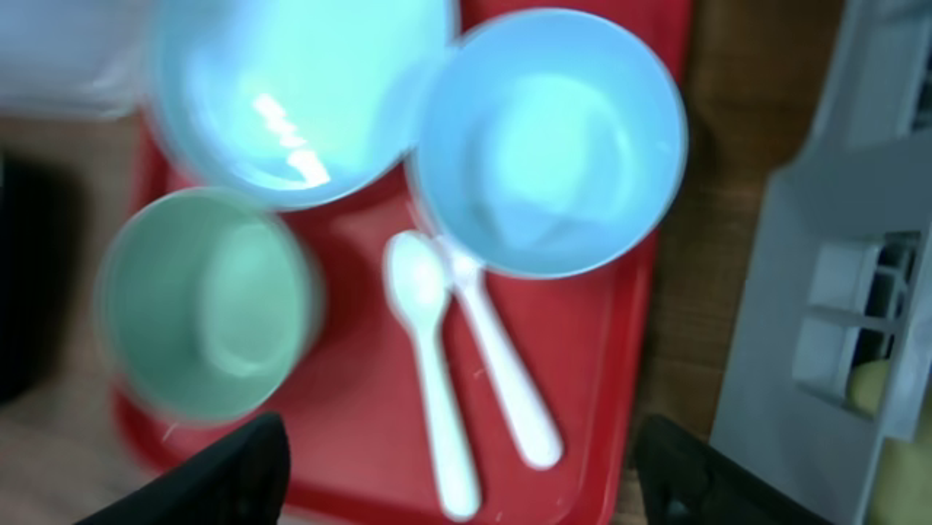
the green bowl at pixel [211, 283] along-axis offset from the jaw tips: 183 millimetres
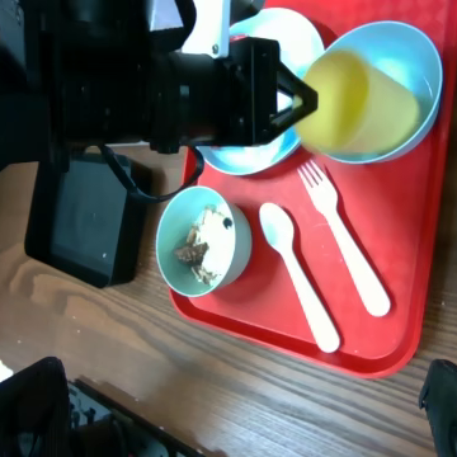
the green bowl at pixel [197, 197] along-axis offset from the jaw tips: 376 millimetres
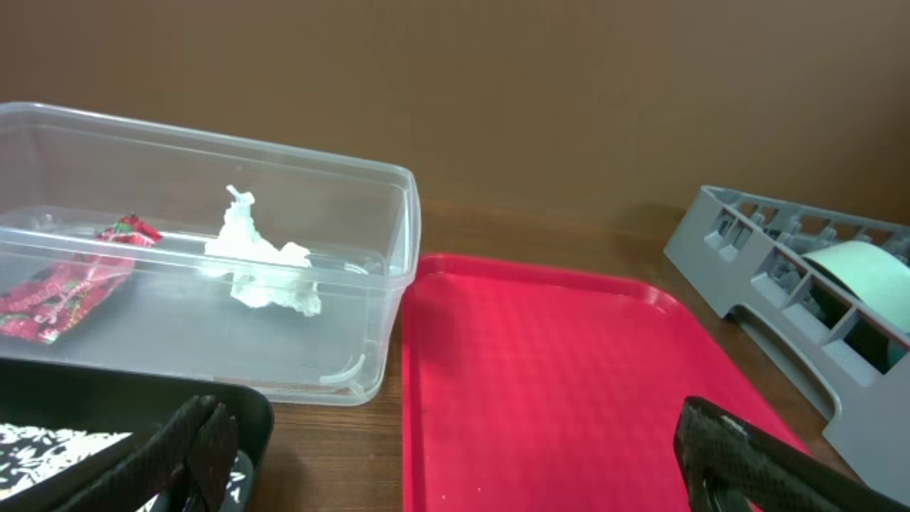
the black tray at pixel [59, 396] along-axis offset from the jaw tips: 112 millimetres
